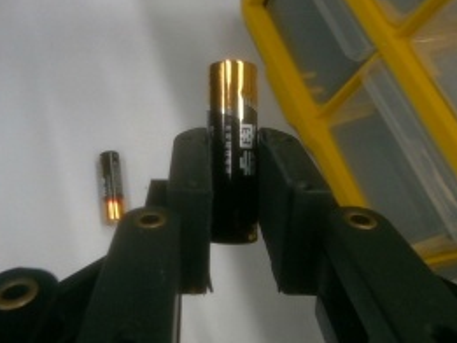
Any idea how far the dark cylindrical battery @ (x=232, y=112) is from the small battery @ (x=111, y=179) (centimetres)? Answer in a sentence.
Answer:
Measured point to point, the dark cylindrical battery @ (x=232, y=112) and the small battery @ (x=111, y=179) are 17.8 centimetres apart.
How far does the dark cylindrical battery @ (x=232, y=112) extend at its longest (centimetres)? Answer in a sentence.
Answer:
Along its longest axis, the dark cylindrical battery @ (x=232, y=112) measures 4.5 centimetres.
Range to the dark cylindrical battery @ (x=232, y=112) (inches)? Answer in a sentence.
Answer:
The dark cylindrical battery @ (x=232, y=112) appears at a camera distance of 3.7 inches.
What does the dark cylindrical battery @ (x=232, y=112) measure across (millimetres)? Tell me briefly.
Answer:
The dark cylindrical battery @ (x=232, y=112) has a width of 11 millimetres.
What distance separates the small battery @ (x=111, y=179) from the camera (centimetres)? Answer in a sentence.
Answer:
Along the camera's viewing axis, the small battery @ (x=111, y=179) is 25.5 centimetres out.
